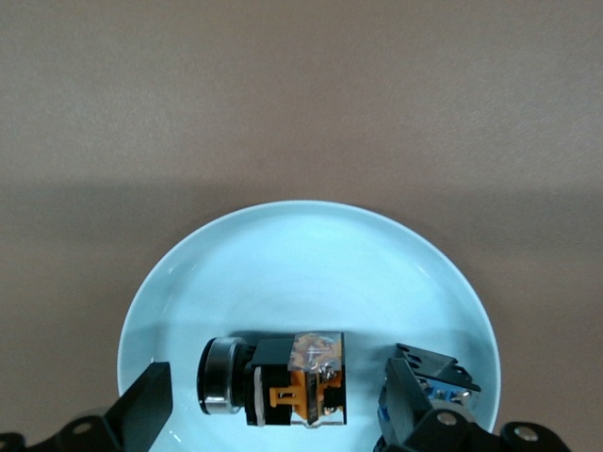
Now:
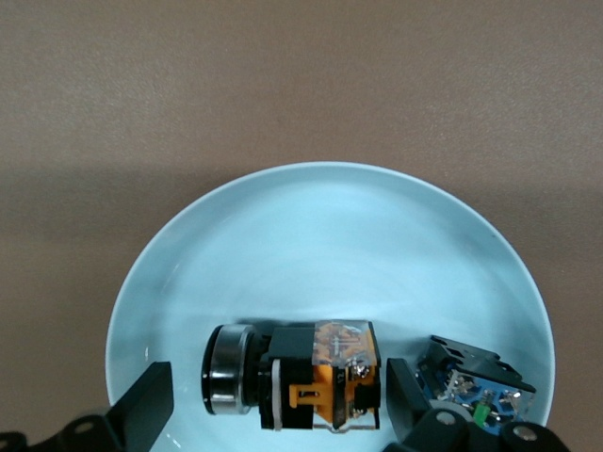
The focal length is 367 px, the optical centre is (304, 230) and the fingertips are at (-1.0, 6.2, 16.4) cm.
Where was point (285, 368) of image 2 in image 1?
[266, 373]
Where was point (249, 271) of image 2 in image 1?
[240, 289]
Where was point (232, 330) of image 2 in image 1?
[223, 342]
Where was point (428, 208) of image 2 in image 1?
[389, 235]
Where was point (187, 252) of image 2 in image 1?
[188, 273]
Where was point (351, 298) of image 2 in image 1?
[327, 312]
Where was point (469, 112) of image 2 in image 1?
[422, 151]
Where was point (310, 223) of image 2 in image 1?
[291, 249]
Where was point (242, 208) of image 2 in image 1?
[233, 237]
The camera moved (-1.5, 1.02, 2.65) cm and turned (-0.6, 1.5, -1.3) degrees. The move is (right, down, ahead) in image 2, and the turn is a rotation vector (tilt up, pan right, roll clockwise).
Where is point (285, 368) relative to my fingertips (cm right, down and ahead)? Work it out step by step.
In image 1: (266, 373)
Lens distortion: small
Without the rotation = (266, 373) rotated by (0.6, -1.5, 1.3) degrees = (253, 368)
Shift in x = 253 - 285 = -32 px
Pixels from centre = 253 - 304 = -51 px
Depth = (focal length * move right - pixels from centre * move ahead) / shift = (367 * (-1.5) - (-51) * 2.65) / (-32) = (-550.5 - (-135.15)) / (-32) = -415.35 / (-32) = 13.0 cm
Right of the camera = (x - centre x) * depth / focal length = (285 - 304) * 13.0 / 367 = -0.7 cm
Down from the camera = (y - centre y) * depth / focal length = (368 - 230) * 13.0 / 367 = 4.9 cm
From the fingertips = (right, down, depth) - fingertips = (-0.7, 4.9, 13.0) - (-1.0, 6.2, 16.4) = (0.3, -1.3, -3.4) cm
Between the fingers? maybe
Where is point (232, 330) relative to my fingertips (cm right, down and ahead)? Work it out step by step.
In image 1: (223, 342)
Lens distortion: small
Without the rotation = (223, 342) rotated by (0.6, -1.5, 1.3) degrees = (211, 337)
Shift in x = 211 - 232 = -21 px
Pixels from centre = 211 - 304 = -93 px
Depth = (focal length * move right - pixels from centre * move ahead) / shift = (367 * (-1.5) - (-93) * 2.65) / (-21) = (-550.5 - (-246.45)) / (-21) = -304.05 / (-21) = 14.5 cm
Right of the camera = (x - centre x) * depth / focal length = (232 - 304) * 14.5 / 367 = -2.8 cm
Down from the camera = (y - centre y) * depth / focal length = (330 - 230) * 14.5 / 367 = 4.0 cm
From the fingertips = (right, down, depth) - fingertips = (-2.8, 4.0, 14.5) - (-1.0, 6.2, 16.4) = (-1.8, -2.2, -1.9) cm
Between the fingers? no
